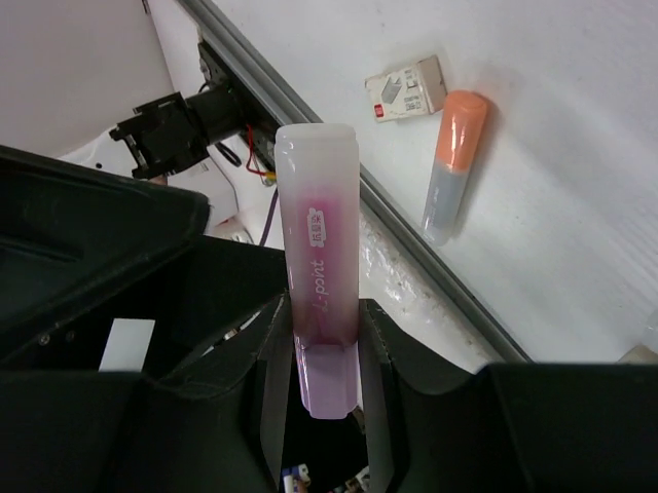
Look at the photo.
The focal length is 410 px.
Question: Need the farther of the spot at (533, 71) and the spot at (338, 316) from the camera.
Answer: the spot at (533, 71)

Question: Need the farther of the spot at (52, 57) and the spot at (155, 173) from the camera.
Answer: the spot at (52, 57)

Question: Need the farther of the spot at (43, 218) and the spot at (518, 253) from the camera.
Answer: the spot at (518, 253)

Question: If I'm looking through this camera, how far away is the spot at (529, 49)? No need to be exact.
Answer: roughly 18 cm

